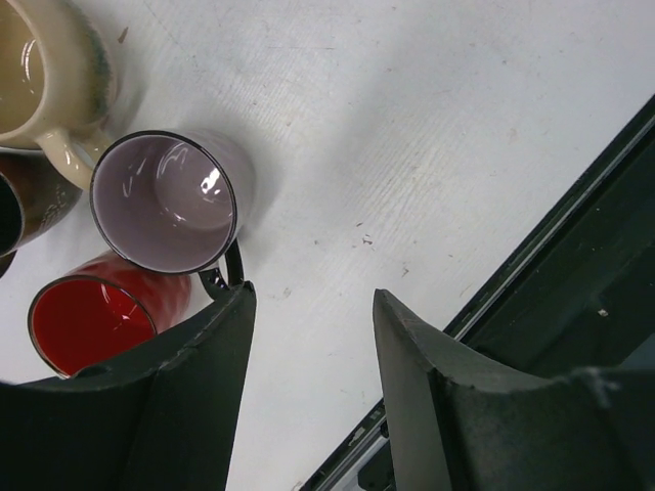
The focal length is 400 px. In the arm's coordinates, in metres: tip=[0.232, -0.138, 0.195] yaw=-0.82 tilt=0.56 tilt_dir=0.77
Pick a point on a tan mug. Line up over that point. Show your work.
Tan mug: pixel (57, 76)
Spot straight below the gripper: (325, 198)
Offset right in the image ~ -0.144 m
Offset up in the image ~ 0.084 m
Image right, in the arm's axes = (cos(yaw), sin(yaw)) = (cos(-0.82), sin(-0.82)) = (0.682, -0.731)
Image up, in the arm's axes = (-sin(yaw), cos(yaw)) = (0.731, 0.682)
Move = offset right * image right + offset up * image up = -0.144 * (0.682, -0.731) + 0.084 * (0.731, 0.682) = (-0.037, 0.163) m
Target = tip + move = (0.232, -0.138) + (-0.037, 0.163) = (0.195, 0.025) m
Length of the move = sqrt((-0.037)**2 + 0.163**2) = 0.167 m
Lined up before moving (within 0.02 m)? 0.167 >= 0.02, so no
